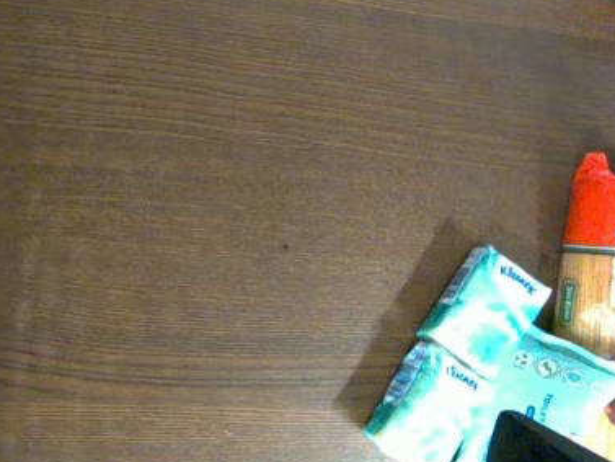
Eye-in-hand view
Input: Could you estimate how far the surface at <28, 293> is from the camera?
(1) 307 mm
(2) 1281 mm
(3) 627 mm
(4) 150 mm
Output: 1
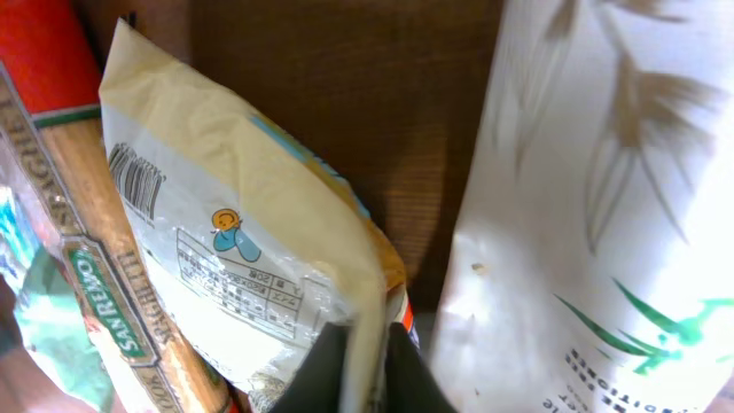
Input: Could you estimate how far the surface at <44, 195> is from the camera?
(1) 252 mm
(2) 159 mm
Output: 2
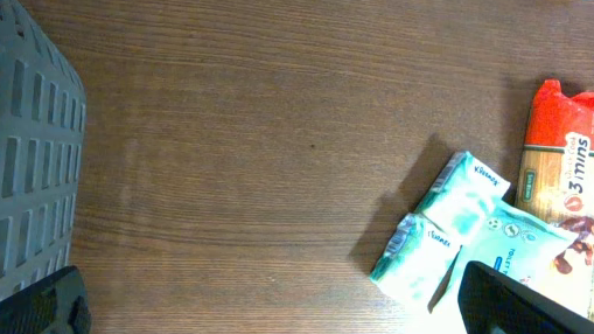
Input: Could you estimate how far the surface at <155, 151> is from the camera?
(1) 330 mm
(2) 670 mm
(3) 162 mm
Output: 1
